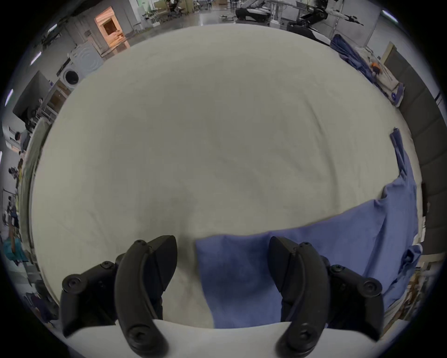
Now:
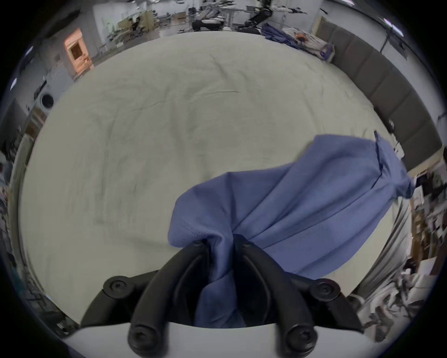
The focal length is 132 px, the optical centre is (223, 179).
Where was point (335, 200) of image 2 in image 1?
out of view
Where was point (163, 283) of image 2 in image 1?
on the gripper
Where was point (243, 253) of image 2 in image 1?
on the gripper
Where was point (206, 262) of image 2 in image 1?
on the gripper
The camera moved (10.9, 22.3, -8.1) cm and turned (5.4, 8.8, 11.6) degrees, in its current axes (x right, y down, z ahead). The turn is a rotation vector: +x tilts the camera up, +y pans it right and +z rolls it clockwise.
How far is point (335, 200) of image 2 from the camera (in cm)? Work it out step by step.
Same point in image 1: out of view, so can't triangulate
Depth by eye ≈ 11.4 cm
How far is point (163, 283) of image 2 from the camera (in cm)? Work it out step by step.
Same point in image 1: it moves with the camera, so can't triangulate
Depth by eye ≈ 4.5 cm
